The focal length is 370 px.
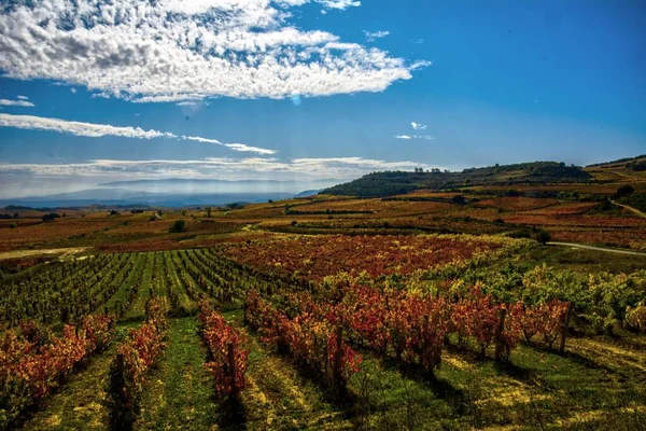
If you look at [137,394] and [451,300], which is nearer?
[137,394]

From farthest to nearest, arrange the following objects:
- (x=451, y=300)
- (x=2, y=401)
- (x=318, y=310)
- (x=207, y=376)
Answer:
(x=451, y=300)
(x=318, y=310)
(x=207, y=376)
(x=2, y=401)

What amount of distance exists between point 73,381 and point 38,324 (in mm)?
10621

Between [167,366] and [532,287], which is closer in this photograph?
[167,366]

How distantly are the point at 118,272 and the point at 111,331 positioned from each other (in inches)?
1126

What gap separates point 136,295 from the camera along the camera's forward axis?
34.8 metres

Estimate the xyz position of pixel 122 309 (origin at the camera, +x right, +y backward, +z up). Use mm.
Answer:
(-15550, -28766, -7296)

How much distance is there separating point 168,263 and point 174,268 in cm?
564

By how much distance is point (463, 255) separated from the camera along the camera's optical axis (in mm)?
47062

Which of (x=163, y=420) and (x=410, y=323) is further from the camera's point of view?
(x=410, y=323)

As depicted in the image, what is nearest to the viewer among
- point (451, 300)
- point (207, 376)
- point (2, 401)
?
point (2, 401)

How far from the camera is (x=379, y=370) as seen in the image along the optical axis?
15.1 metres

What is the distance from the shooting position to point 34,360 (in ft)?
45.9

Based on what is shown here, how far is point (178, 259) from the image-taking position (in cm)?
5875

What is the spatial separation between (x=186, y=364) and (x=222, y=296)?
15.4m

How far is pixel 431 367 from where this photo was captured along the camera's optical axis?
562 inches

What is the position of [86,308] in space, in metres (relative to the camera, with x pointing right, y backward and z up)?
(-18.61, -29.25, -7.33)

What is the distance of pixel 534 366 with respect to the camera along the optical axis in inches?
582

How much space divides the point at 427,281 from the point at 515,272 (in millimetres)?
8356

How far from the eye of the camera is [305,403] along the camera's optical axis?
1267 centimetres

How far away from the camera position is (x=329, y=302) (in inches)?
1000

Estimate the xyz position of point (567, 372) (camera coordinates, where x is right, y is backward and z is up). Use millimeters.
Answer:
(9273, -14062, -5931)

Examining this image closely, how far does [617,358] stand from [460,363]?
635 cm
